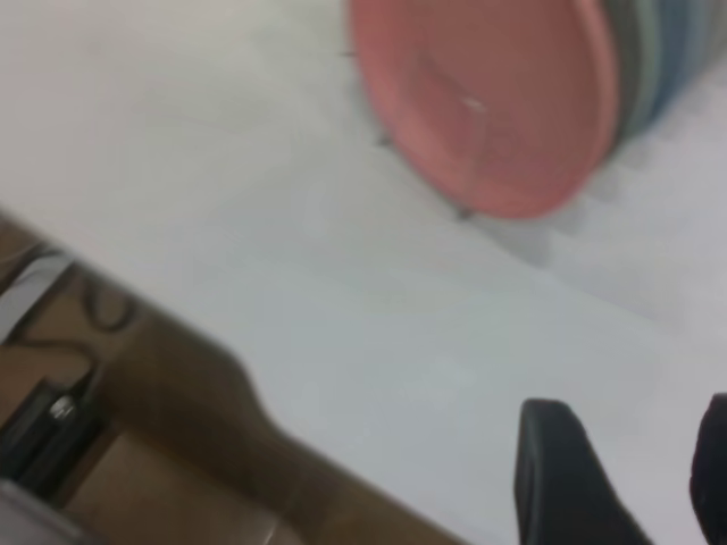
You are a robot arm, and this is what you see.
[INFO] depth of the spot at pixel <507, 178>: 17.1 inches
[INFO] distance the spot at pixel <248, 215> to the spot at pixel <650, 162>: 11.5 inches
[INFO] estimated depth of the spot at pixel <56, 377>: 51.8 inches
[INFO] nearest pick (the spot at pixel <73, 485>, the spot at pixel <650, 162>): the spot at pixel <650, 162>
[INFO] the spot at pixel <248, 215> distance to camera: 18.7 inches
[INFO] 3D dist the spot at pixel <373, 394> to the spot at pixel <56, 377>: 42.1 inches
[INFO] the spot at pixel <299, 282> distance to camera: 17.9 inches
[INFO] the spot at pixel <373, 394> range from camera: 16.7 inches
